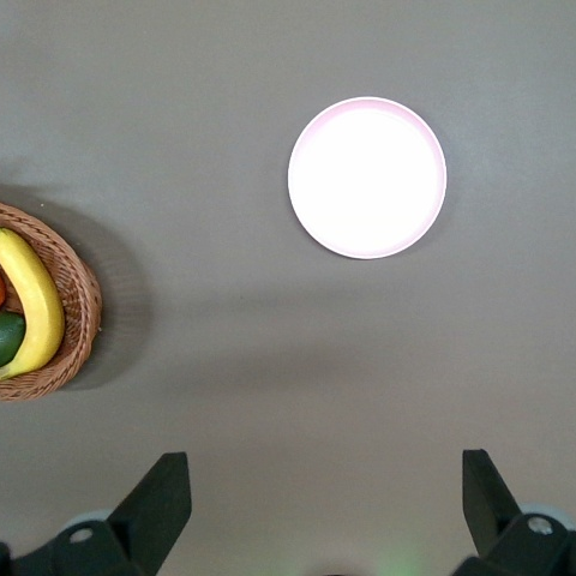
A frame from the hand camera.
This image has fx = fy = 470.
I'd like the distance from the camera to the pale pink round plate at 369,179.
(a) 39 centimetres
(b) 59 centimetres
(b)
Does the pale pink round plate at 369,179 measure less than 12 centimetres from side to side?
(a) No
(b) Yes
(a)
